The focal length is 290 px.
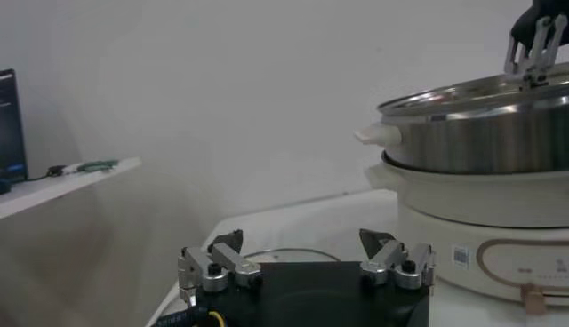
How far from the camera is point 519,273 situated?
279 mm

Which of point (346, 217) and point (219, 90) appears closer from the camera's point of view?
point (346, 217)

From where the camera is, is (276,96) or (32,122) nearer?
(276,96)

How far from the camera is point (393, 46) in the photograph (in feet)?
2.13

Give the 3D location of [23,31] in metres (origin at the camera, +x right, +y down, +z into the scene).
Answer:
(-0.647, -0.330, 0.711)

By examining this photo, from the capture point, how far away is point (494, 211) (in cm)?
28.4

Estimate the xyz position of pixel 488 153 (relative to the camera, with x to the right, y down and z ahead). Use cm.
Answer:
(18.6, -1.2, 26.7)

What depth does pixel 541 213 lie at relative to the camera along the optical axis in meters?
0.26

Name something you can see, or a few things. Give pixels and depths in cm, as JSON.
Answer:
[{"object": "steamer", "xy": [480, 143], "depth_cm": 26.8}]

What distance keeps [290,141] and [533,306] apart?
53.9cm

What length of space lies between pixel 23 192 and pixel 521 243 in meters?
0.65

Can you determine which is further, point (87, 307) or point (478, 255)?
point (87, 307)

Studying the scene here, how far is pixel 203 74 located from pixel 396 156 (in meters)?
0.52

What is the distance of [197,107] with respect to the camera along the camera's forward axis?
0.72 meters

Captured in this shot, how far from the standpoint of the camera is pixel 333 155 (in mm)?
723

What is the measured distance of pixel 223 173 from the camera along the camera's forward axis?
29.78 inches

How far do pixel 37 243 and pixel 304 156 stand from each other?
82.3 centimetres

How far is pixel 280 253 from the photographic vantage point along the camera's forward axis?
527 mm
